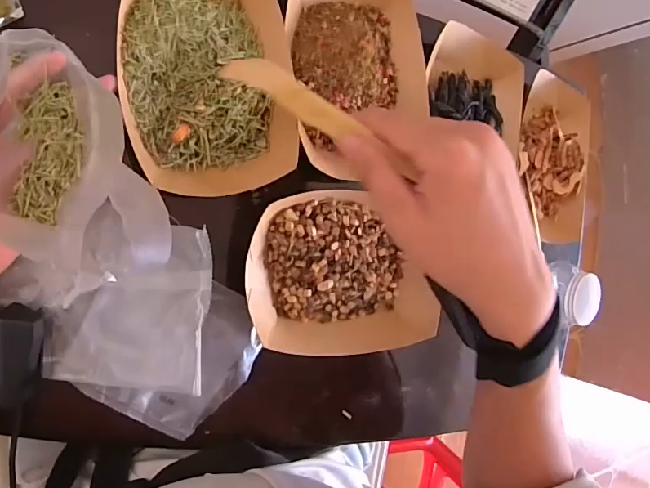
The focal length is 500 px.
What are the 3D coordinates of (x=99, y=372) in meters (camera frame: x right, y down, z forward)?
(-0.151, 0.091, 0.312)

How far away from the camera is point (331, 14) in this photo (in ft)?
1.253

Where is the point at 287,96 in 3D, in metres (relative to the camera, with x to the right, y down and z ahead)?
(-0.020, -0.088, 0.292)

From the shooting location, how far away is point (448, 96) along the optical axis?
1.415ft

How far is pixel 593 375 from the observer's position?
1586mm

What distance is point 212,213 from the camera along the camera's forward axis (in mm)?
394

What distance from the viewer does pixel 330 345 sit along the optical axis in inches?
14.91

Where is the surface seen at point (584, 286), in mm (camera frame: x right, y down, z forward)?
(273, 44, 470)

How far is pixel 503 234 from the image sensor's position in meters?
0.239

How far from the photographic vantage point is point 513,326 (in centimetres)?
24.9

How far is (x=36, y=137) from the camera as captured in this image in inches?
9.73

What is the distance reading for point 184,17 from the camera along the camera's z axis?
319 mm
